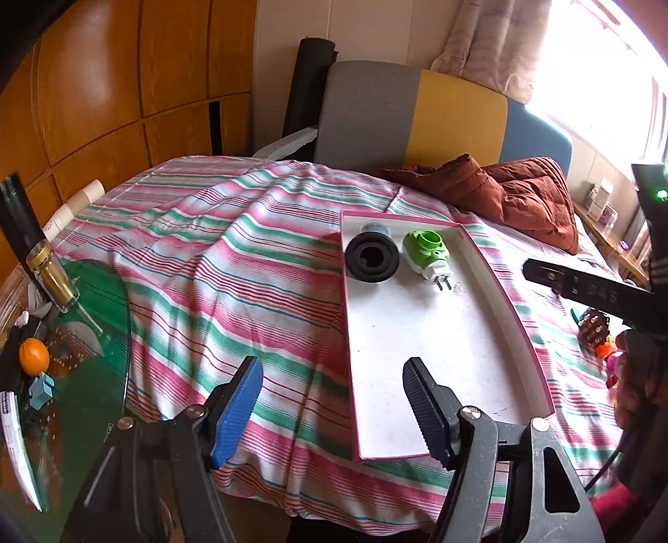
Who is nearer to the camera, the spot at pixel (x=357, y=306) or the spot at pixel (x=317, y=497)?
the spot at pixel (x=317, y=497)
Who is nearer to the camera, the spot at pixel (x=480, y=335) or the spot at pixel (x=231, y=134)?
the spot at pixel (x=480, y=335)
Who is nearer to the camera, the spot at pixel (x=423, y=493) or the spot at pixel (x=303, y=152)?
the spot at pixel (x=423, y=493)
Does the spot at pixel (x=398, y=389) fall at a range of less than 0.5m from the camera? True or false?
true
